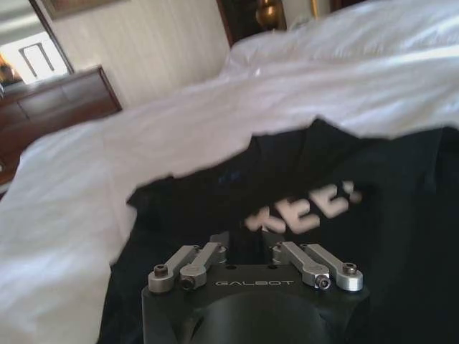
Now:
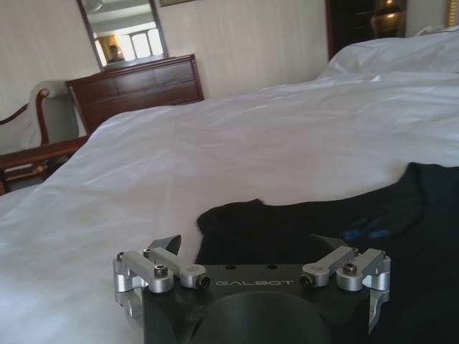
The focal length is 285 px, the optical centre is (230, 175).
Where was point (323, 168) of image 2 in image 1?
[212, 147]
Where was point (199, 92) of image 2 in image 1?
[116, 103]
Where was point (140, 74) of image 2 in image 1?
[47, 94]
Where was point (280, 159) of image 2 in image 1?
[186, 147]
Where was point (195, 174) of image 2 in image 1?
[129, 170]
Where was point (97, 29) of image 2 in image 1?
out of view
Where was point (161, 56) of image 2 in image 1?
[66, 72]
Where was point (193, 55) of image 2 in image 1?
[100, 66]
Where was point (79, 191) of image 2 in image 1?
[38, 206]
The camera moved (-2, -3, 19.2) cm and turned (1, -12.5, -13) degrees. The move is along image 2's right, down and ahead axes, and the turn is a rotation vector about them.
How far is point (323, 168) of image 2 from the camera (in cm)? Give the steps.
In image 1: (212, 147)
Lens distortion: small
With the camera's turn undone = (212, 147) rotated by (-1, 12.5, 13) degrees = (280, 155)
Shift in x = 280 - 323 = -43 px
Pixels from centre = 280 - 230 = 50 px
Depth = (focal length * move right - pixels from centre * move ahead) / shift = (285 * (-2) - 50 * 19.2) / (-43) = (-570 - 960) / (-43) = -1530 / (-43) = 35.6 cm
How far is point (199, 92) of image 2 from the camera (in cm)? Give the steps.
In image 1: (116, 103)
Lens distortion: small
With the camera's turn undone = (116, 103) rotated by (-1, 12.5, 13) degrees = (200, 96)
Shift in y = 96 - 92 = 4 px, too small to triangulate
Depth by eye ~ 267.8 cm
